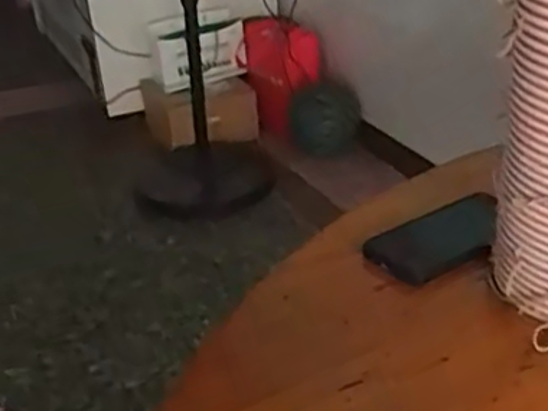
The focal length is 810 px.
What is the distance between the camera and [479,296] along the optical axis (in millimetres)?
664

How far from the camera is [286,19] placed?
2.810 metres

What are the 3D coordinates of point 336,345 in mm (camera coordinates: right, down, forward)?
(50, 108, 622)

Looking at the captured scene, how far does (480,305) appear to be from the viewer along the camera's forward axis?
654mm

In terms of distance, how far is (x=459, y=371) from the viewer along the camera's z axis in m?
0.582

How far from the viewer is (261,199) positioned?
8.016 ft

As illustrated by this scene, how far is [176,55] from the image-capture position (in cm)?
286.7

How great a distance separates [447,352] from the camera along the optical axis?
599 millimetres

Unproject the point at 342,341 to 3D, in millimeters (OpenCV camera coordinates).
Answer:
(54, 105, 624)

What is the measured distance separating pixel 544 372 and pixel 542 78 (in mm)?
213

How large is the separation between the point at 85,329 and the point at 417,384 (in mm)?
1634

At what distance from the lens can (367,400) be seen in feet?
1.852

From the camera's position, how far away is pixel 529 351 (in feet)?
1.934

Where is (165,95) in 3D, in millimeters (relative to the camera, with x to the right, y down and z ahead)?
(-362, -375, 2886)

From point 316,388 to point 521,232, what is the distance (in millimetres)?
195
